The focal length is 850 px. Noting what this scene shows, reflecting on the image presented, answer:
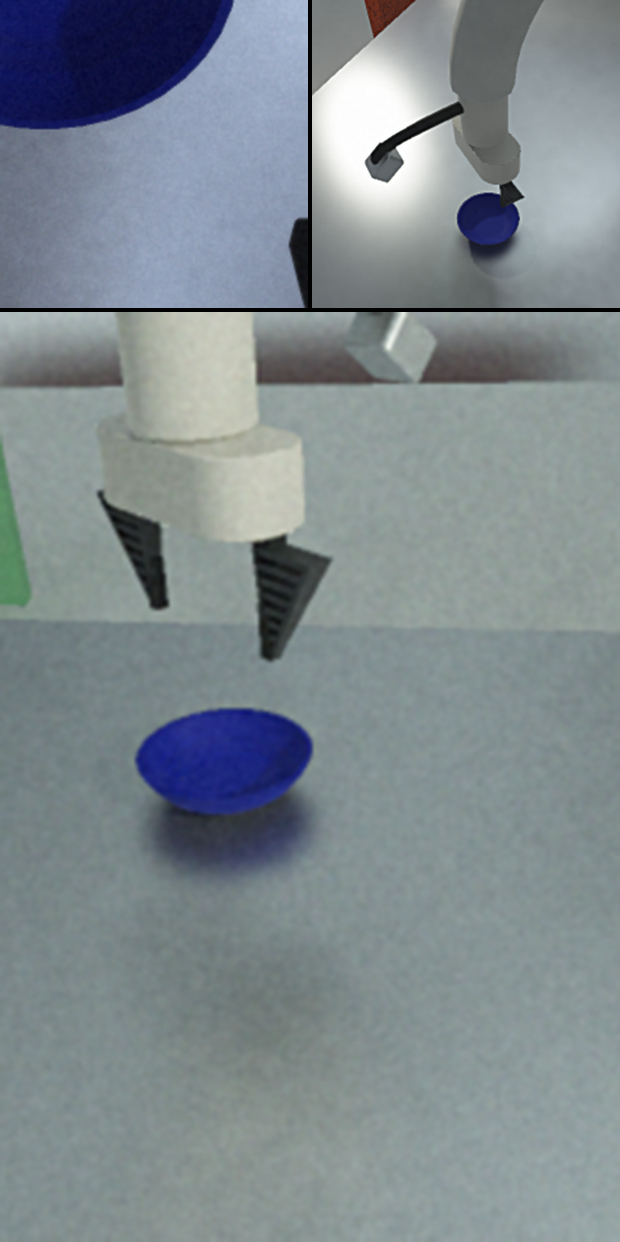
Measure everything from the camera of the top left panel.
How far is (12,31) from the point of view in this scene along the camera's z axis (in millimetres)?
226

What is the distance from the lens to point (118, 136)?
0.264 metres

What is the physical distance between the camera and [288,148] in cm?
27.4

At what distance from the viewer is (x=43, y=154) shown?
267mm
